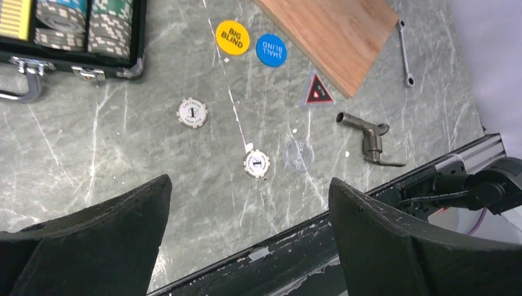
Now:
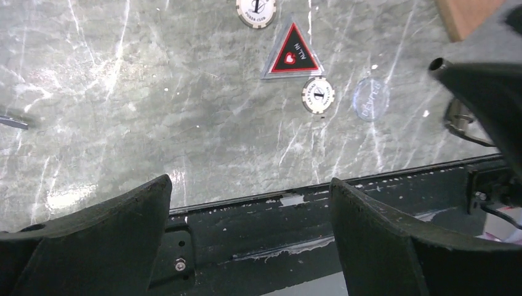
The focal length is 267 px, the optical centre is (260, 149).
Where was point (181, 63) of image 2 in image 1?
[142, 167]
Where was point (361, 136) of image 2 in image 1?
[301, 185]
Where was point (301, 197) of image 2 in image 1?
[266, 248]
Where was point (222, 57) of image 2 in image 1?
[174, 155]
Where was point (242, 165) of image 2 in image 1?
[209, 235]
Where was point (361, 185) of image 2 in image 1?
[314, 225]
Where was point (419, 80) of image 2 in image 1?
[332, 131]
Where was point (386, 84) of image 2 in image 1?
[308, 141]
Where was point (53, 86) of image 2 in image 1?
[41, 212]
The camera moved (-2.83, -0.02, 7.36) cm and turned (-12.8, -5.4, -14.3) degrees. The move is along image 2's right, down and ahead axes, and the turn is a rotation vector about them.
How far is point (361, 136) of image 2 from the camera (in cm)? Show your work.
Same point in image 1: (301, 185)
Lens distortion: small
Corrected for the turn = (301, 185) rotated by (12.8, 5.4, 14.3) degrees = (324, 138)
Shift in x = 324 - 361 = -37 px
Pixels from centre = 324 - 260 = 64 px
Depth = (focal length * move right - pixels from centre * move ahead) / shift = (267 * (-2.83) - 64 * 7.36) / (-37) = (-755.61 - 471.04) / (-37) = -1226.65 / (-37) = 33.2 cm
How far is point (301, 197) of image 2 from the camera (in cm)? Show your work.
Same point in image 1: (266, 248)
Lens distortion: small
Corrected for the turn = (266, 248) rotated by (12.8, 5.4, 14.3) degrees = (274, 187)
Shift in x = 274 - 301 = -27 px
Pixels from centre = 274 - 260 = 14 px
Depth = (focal length * move right - pixels from centre * move ahead) / shift = (267 * (-2.83) - 14 * 7.36) / (-27) = (-755.61 - 103.04) / (-27) = -858.65 / (-27) = 31.8 cm
